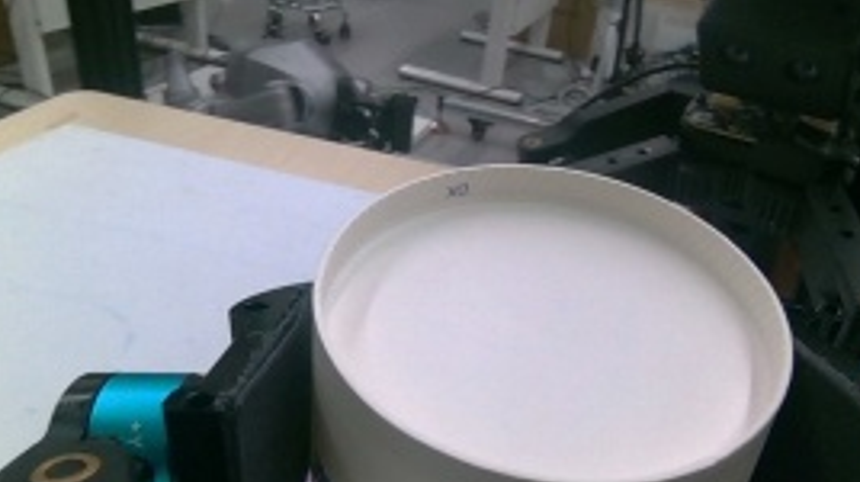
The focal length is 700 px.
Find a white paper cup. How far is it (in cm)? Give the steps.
Pixel: (553, 348)
Edges: (316, 435), (755, 452)
Size in the image = √((755 - 316)² + (452 - 435)²) = 439 px
Real size ≈ 5.2 cm
Distance from the camera = focal length × real size / size in the image = 700 × 5.2 / 439 = 8.3 cm
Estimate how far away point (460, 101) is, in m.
2.333
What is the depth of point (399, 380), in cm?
8.3
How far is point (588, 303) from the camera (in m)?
0.094
